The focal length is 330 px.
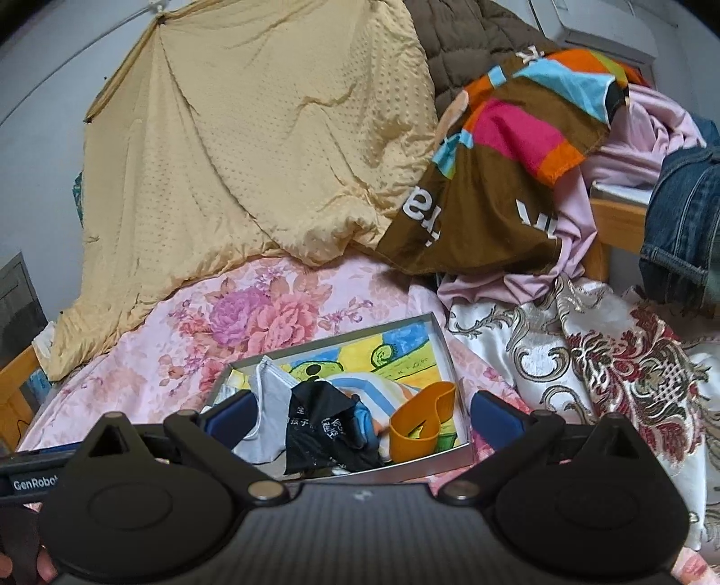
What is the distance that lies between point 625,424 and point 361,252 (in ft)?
2.08

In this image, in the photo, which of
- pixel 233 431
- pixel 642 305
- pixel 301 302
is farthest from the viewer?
pixel 301 302

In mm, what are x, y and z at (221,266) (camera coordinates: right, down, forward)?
(-315, -104, 686)

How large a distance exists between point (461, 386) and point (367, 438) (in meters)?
0.12

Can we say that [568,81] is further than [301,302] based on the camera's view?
No

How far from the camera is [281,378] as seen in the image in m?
0.33

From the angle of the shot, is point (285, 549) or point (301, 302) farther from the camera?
point (301, 302)

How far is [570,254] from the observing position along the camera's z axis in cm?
38.1

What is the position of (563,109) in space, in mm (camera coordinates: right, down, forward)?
(278, -286, 341)

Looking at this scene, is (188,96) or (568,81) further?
(188,96)

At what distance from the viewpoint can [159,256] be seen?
2.328 ft

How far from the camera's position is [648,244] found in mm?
217

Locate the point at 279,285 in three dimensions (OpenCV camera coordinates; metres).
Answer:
(-0.168, -0.057, 0.650)

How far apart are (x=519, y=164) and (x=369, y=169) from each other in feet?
1.40

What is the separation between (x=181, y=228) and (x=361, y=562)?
874 mm

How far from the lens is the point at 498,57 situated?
0.51 metres

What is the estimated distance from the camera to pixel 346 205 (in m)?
0.63

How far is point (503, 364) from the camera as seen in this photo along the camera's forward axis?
1.266 ft

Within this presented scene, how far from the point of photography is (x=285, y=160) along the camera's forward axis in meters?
0.80

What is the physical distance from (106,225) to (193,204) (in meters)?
0.41

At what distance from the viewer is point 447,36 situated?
507 millimetres

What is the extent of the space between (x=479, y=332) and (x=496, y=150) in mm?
259

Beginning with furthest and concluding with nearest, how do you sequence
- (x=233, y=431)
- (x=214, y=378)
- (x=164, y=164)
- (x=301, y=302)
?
(x=164, y=164)
(x=301, y=302)
(x=214, y=378)
(x=233, y=431)
